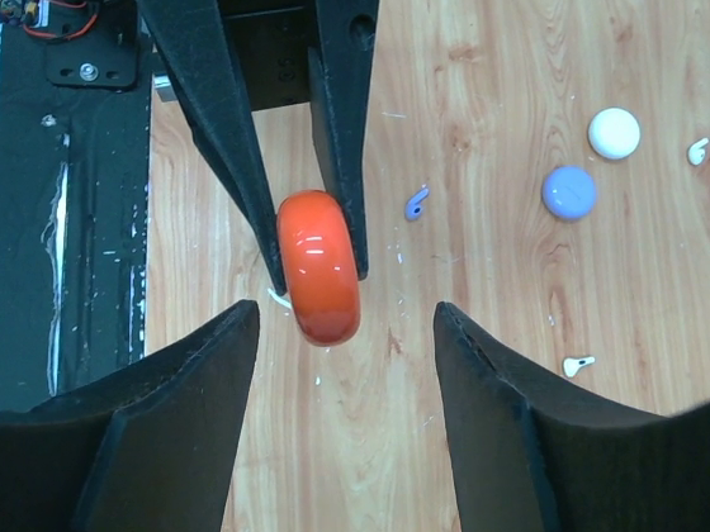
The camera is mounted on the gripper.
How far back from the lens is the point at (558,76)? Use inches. The point at (558,76) sits about 18.9in away.
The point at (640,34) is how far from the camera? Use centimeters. It's about 49.9cm away.
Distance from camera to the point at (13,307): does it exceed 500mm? No.
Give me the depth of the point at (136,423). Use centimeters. Depth: 7.3cm.
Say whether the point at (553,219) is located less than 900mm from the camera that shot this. Yes.
